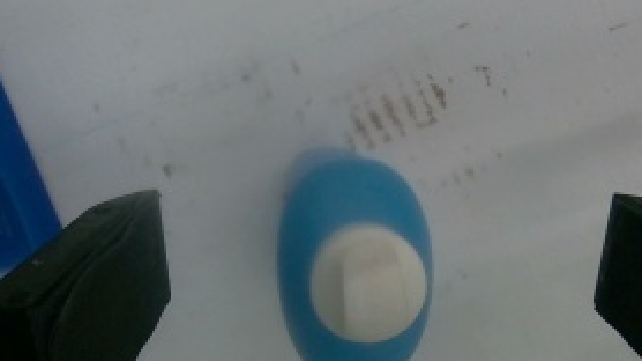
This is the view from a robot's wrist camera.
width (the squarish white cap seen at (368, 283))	3.3 centimetres.
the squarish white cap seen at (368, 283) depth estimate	13.9 centimetres.
